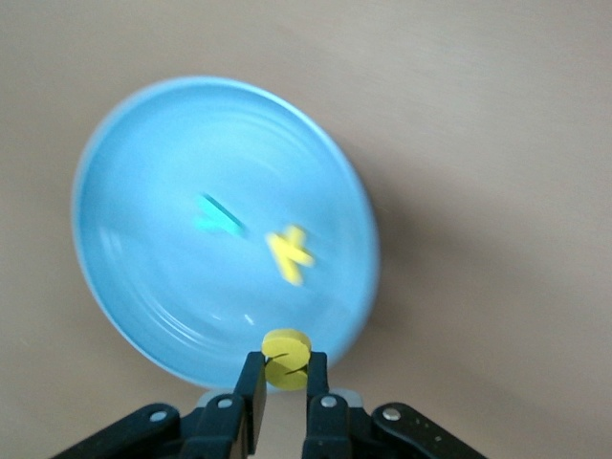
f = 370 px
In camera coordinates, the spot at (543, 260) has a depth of 8.3 inches.
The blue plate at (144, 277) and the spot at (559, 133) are 10.7 inches apart.
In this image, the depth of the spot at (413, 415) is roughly 4.3 inches.
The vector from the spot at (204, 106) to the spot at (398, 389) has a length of 8.7 inches.
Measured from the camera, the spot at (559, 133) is 7.7 inches away.
